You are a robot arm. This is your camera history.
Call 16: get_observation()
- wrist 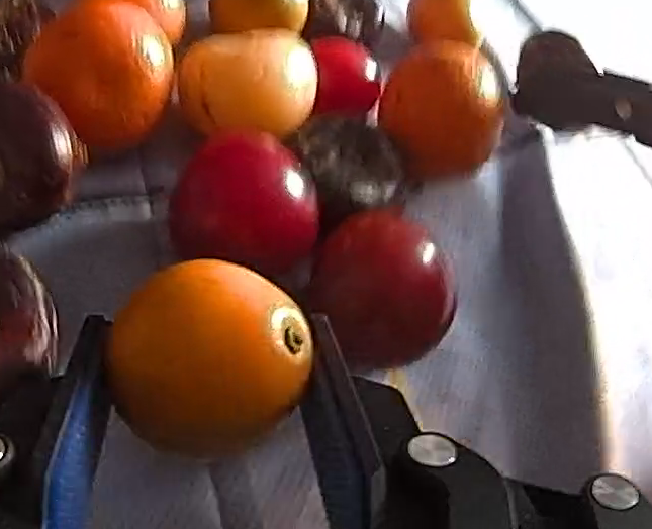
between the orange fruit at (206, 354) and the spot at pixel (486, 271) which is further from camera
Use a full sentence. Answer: Seen from the camera, of the orange fruit at (206, 354) and the spot at pixel (486, 271) the further one is the spot at pixel (486, 271).
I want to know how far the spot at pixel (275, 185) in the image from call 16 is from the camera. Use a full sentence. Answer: From the look of it, the spot at pixel (275, 185) in the image from call 16 is 15.2 cm from the camera.
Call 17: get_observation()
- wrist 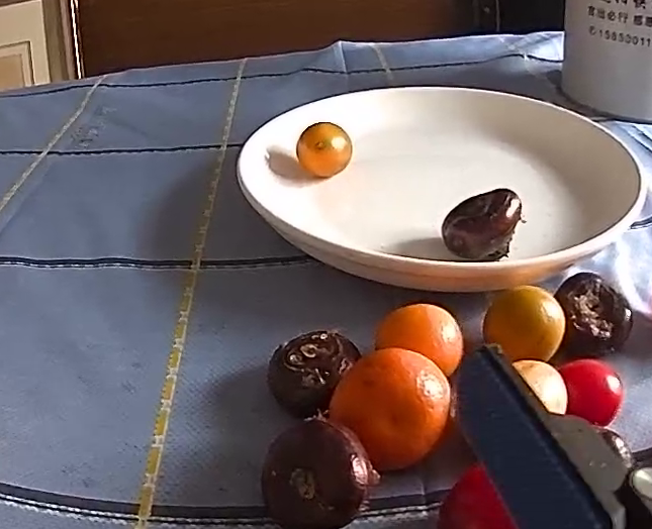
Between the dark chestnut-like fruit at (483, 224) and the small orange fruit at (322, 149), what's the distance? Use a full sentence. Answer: The estimated distance from the small orange fruit at (322, 149) to the dark chestnut-like fruit at (483, 224) is 13.0 cm.
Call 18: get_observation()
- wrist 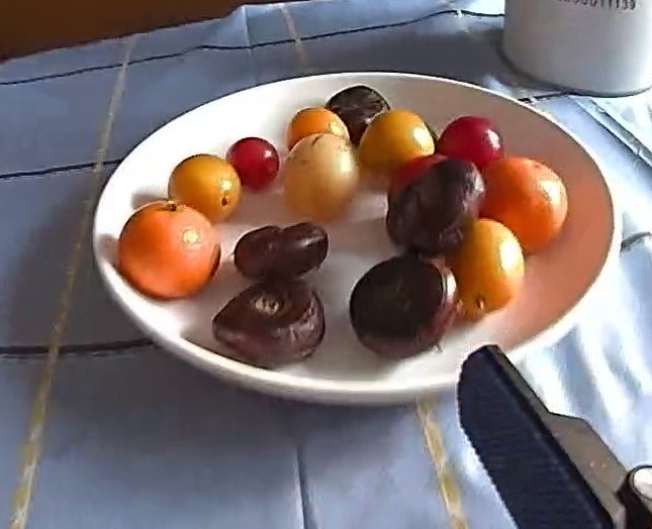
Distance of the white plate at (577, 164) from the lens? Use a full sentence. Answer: The white plate at (577, 164) appears at a camera distance of 31.1 cm.
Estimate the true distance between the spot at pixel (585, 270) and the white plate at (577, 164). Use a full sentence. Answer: The real-world distance between the spot at pixel (585, 270) and the white plate at (577, 164) is approximately 8.2 cm.
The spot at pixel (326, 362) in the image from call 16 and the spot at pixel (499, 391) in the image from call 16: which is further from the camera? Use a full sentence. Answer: Looking at the spot at pixel (326, 362) in the image from call 16 and the spot at pixel (499, 391) in the image from call 16, the one further back is the spot at pixel (499, 391) in the image from call 16.
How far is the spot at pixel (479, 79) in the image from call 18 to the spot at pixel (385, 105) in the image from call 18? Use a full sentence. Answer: A straight line from the spot at pixel (479, 79) in the image from call 18 to the spot at pixel (385, 105) in the image from call 18 would be 12.0 cm long.
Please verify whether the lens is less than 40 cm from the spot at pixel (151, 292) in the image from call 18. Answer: yes
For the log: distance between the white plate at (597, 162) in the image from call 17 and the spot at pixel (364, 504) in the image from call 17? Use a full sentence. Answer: Measured point to point, the white plate at (597, 162) in the image from call 17 and the spot at pixel (364, 504) in the image from call 17 are 29.9 cm apart.
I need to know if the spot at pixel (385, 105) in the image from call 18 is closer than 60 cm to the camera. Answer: yes
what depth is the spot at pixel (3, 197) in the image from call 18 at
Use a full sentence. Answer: The camera's distance to the spot at pixel (3, 197) in the image from call 18 comes out to 36.7 cm.
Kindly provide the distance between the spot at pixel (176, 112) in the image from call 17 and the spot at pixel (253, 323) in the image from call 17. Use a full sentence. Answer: The spot at pixel (176, 112) in the image from call 17 and the spot at pixel (253, 323) in the image from call 17 are 31.2 cm apart.
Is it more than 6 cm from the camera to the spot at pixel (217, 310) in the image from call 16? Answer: yes
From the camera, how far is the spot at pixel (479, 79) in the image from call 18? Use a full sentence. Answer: The z-distance from the camera to the spot at pixel (479, 79) in the image from call 18 is 45.4 cm.
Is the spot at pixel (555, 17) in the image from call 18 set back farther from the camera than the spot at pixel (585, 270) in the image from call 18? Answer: yes
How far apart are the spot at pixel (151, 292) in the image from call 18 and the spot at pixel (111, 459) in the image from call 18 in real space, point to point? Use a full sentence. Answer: distance from the spot at pixel (151, 292) in the image from call 18 to the spot at pixel (111, 459) in the image from call 18 is roughly 7.4 cm
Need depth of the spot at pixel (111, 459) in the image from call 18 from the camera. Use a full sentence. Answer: The picture puts the spot at pixel (111, 459) in the image from call 18 at a depth of 22.6 cm.
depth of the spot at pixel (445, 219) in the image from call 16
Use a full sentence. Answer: The camera is separated from the spot at pixel (445, 219) in the image from call 16 by 21.3 cm.
